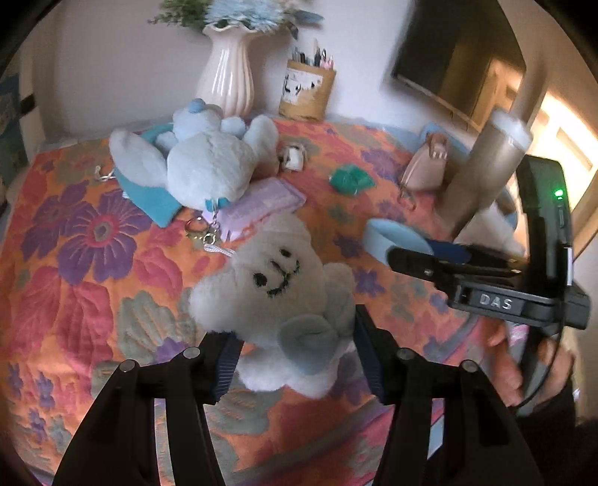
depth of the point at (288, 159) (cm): 25
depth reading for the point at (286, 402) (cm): 12
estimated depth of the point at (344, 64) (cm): 39
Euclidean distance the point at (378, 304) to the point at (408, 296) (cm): 4
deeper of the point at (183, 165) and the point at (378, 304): point at (378, 304)
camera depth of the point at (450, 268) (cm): 12
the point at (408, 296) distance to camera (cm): 19
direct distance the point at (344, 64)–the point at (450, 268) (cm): 51
